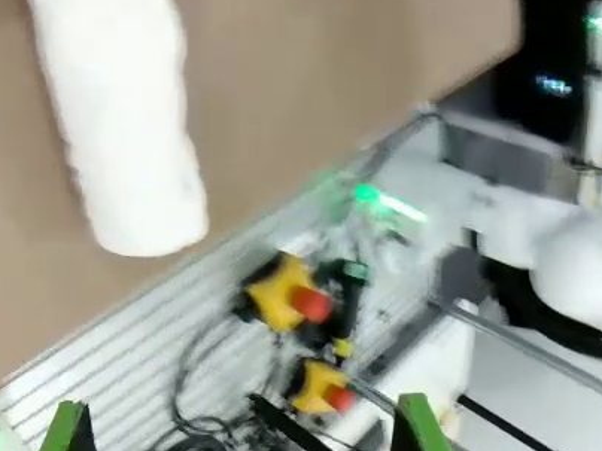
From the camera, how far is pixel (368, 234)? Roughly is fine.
86 cm
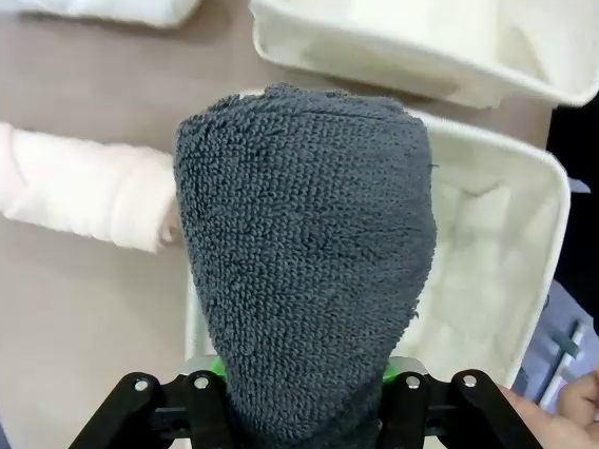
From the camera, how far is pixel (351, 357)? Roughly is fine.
9 cm
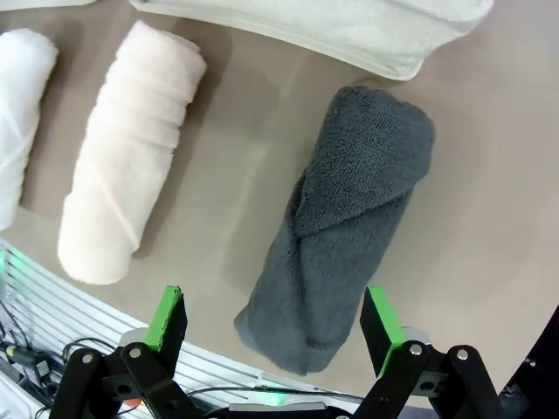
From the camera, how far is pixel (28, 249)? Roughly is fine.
31 cm
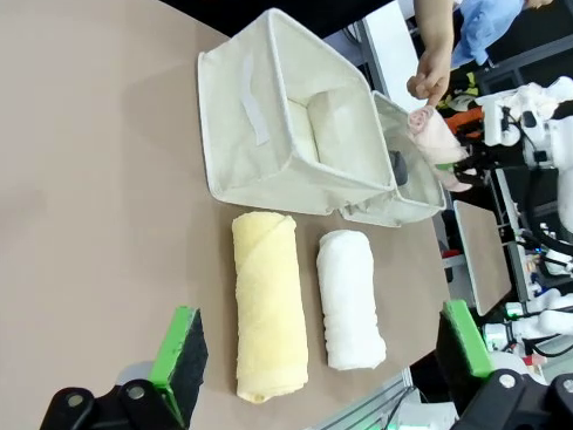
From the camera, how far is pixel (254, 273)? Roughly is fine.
47 cm
